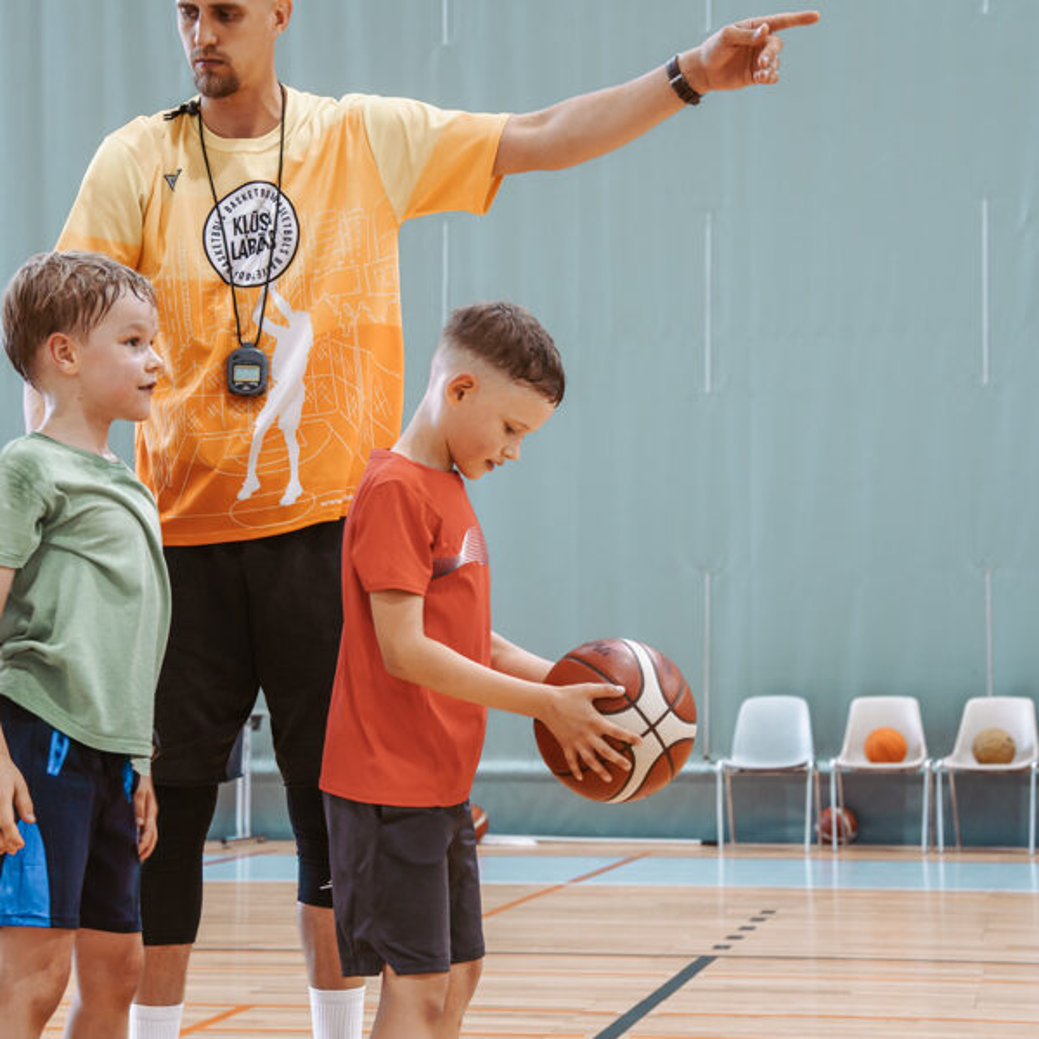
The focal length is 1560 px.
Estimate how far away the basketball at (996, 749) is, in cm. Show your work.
Edge pixels: (971, 748), (1016, 748)
True span ≈ 23.5 cm
Apparent span = 1016 − 971 = 45 px
Depth = focal length × true span ÷ apparent span = 1560 × 23.5 ÷ 45 = 814.7 cm
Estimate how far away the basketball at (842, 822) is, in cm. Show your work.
Edge pixels: (817, 825), (858, 825)
True span ≈ 22.1 cm
Apparent span = 858 − 817 = 41 px
Depth = focal length × true span ÷ apparent span = 1560 × 22.1 ÷ 41 = 840.9 cm
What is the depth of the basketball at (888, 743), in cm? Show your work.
Edge pixels: (863, 745), (908, 745)
True span ≈ 24.0 cm
Apparent span = 908 − 863 = 45 px
Depth = focal length × true span ÷ apparent span = 1560 × 24.0 ÷ 45 = 832.0 cm
